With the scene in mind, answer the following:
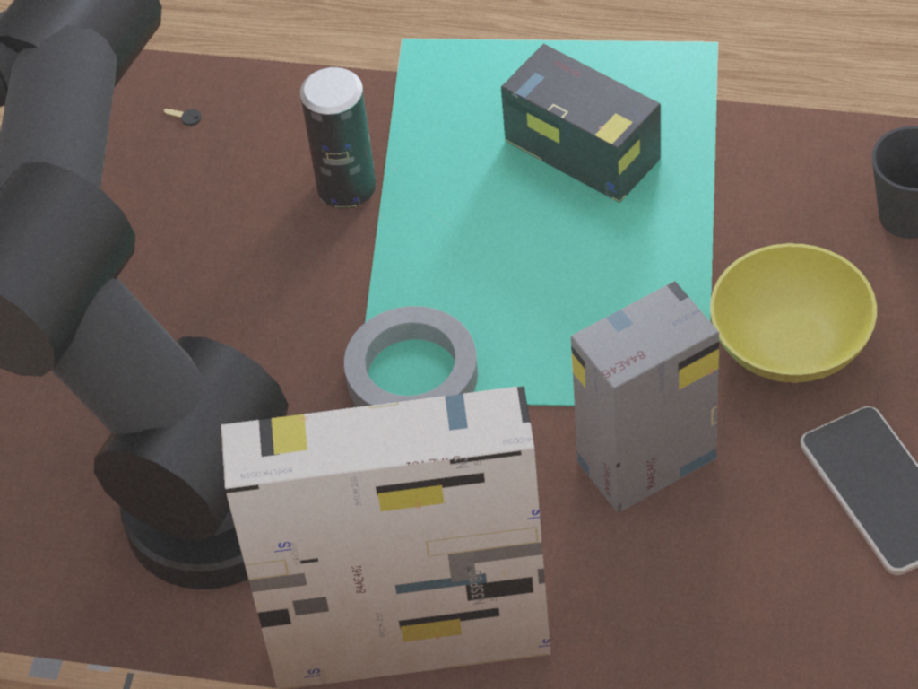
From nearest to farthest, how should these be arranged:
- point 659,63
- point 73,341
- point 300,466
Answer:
1. point 300,466
2. point 73,341
3. point 659,63

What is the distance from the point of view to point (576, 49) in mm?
2331

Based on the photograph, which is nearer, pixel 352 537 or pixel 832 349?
pixel 352 537

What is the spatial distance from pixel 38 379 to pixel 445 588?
1.564 feet

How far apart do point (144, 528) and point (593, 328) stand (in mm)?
396

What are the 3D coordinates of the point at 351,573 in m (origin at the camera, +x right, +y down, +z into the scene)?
(-0.078, 0.166, 1.828)

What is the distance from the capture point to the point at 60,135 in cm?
192.2

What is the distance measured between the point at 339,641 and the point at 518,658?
14.6 centimetres

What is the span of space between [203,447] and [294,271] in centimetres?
33.2

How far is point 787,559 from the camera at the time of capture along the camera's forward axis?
199.0 cm

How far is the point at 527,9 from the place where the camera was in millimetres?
3214

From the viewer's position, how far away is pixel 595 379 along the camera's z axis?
6.287 feet

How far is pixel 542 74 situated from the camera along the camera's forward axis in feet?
7.27

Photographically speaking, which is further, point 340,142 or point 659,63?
point 659,63

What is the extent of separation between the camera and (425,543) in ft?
5.93

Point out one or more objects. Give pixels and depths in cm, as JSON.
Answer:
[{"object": "key", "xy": [186, 116], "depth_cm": 231.3}]

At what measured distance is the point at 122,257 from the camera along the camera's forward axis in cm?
187.7

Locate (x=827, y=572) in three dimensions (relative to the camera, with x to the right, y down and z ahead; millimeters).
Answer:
(290, 179, 1980)
